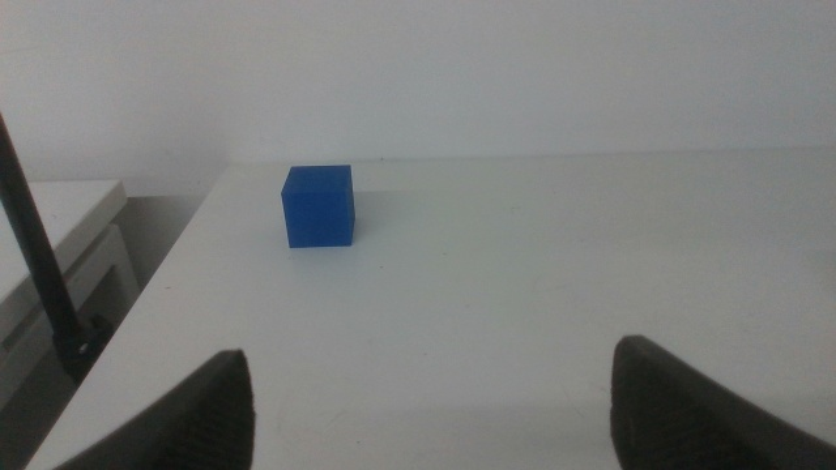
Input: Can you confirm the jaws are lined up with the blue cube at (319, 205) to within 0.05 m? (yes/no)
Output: no
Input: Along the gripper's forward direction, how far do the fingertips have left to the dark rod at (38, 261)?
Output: Roughly 31.0 cm ahead of the tips.
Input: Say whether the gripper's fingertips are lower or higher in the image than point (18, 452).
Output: In the image, the gripper's fingertips appear higher than point (18, 452).
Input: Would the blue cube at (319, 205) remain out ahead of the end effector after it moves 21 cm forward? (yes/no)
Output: yes
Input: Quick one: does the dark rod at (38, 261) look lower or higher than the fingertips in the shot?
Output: The dark rod at (38, 261) is higher in the shot.
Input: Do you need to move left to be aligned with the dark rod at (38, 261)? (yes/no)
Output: yes
